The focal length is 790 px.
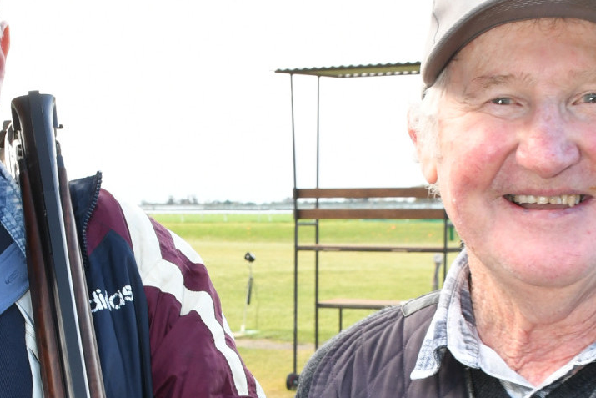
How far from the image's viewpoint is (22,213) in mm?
2029

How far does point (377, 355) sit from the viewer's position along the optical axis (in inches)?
72.8

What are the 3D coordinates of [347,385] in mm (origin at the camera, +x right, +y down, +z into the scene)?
(108, 421, 1829)

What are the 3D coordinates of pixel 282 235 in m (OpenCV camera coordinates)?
(-1.21, 2.78, 60.52)

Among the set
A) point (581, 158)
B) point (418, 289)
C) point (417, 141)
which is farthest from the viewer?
point (418, 289)

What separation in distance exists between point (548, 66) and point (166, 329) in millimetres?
1119

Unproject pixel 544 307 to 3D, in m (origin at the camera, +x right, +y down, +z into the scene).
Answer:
(0.50, 0.22, 1.68)

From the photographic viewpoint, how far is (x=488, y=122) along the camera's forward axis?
5.37 feet

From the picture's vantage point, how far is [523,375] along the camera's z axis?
1.71 m

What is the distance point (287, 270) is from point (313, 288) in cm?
645

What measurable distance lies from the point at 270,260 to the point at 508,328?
32.3m

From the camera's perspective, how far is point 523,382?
1646 mm

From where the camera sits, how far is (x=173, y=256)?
213 cm

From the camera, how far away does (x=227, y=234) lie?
6202 cm

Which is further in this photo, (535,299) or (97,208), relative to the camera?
(97,208)

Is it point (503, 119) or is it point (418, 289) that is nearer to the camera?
point (503, 119)

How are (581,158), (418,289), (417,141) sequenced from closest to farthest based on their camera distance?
(581,158) < (417,141) < (418,289)

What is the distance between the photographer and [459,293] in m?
1.88

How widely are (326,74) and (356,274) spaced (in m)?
19.8

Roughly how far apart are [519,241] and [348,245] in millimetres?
6445

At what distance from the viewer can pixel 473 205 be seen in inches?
65.8

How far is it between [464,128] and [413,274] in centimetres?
2568
